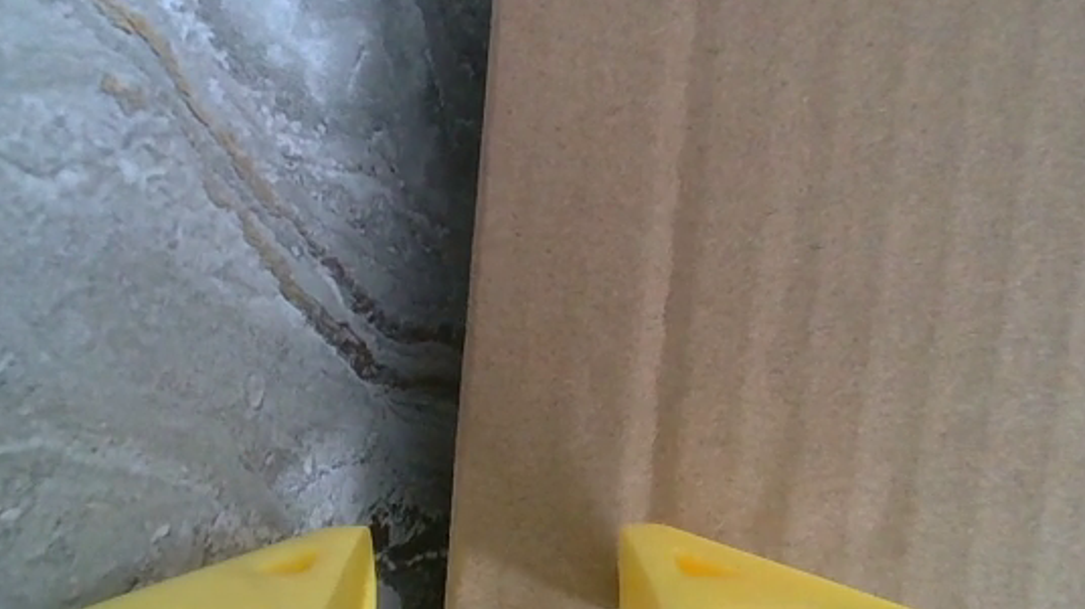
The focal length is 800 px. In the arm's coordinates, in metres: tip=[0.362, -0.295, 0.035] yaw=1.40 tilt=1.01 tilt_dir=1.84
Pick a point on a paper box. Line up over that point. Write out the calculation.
Paper box: pixel (794, 189)
Where the gripper would land: (463, 560)
Offset right in the image ≈ 0.030 m
Offset up in the image ≈ 0.045 m
Image right, in the arm's axes = (cos(yaw), sin(yaw)) = (cos(1.40), sin(1.40)) = (0.170, 0.985)
Image up, in the arm's axes = (-sin(yaw), cos(yaw)) = (-0.985, 0.170)
Move = offset right · image right + offset up · image up = 0.030 · (0.170, 0.985) + 0.045 · (-0.985, 0.170) = (-0.039, 0.037) m
Goal = tip + move = (0.362, -0.295) + (-0.039, 0.037) = (0.323, -0.258) m
Length of the move = √((-0.039)² + 0.037²) = 0.054 m
Lined up before the move (within 0.02 m)? 0.054 ≥ 0.02, so no
